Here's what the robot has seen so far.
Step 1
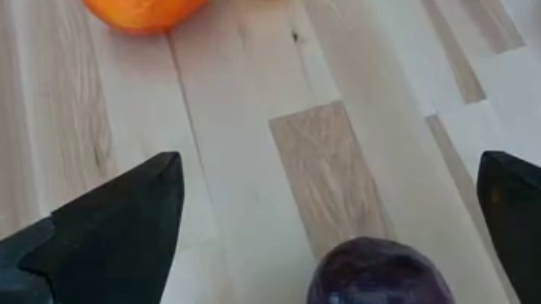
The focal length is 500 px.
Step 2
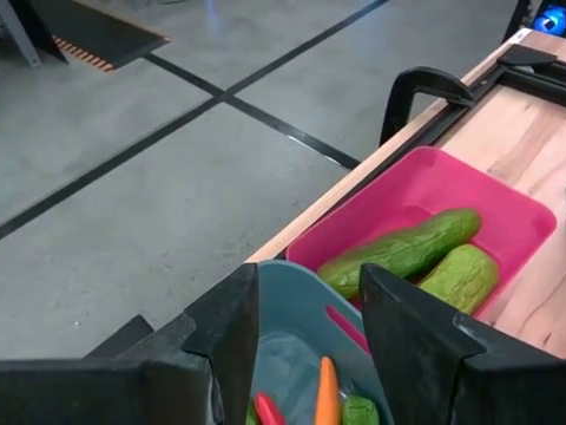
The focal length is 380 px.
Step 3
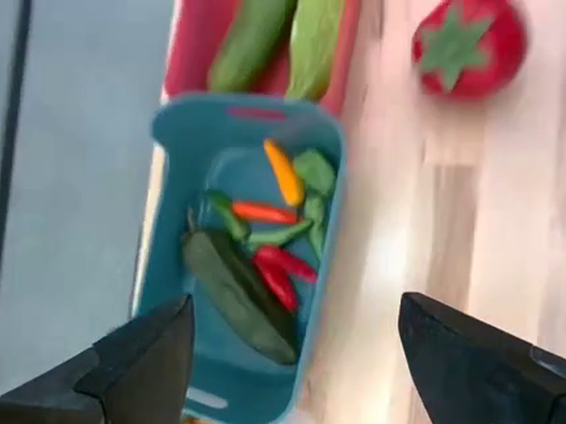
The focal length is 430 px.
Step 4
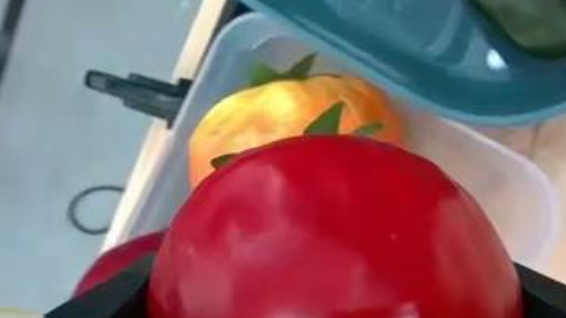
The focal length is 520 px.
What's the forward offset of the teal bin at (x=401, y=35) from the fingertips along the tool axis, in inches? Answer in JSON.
{"answer_in": 4.9}

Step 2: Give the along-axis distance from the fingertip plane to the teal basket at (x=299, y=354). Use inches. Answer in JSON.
{"answer_in": 5.5}

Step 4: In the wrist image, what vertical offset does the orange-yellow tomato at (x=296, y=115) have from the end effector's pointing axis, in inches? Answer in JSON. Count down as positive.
{"down_in": -0.9}

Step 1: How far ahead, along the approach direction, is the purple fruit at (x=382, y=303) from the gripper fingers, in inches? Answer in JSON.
{"answer_in": 2.6}

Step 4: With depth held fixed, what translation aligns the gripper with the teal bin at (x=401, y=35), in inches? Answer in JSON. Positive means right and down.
{"right_in": 1.6, "down_in": -1.7}

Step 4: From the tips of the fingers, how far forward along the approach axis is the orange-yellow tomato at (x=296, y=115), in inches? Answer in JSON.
{"answer_in": 2.5}

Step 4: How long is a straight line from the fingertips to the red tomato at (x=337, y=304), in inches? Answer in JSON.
{"answer_in": 1.6}

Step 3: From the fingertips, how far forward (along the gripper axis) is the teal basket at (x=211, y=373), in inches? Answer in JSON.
{"answer_in": 6.9}

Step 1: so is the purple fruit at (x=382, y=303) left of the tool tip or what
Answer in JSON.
{"answer": false}

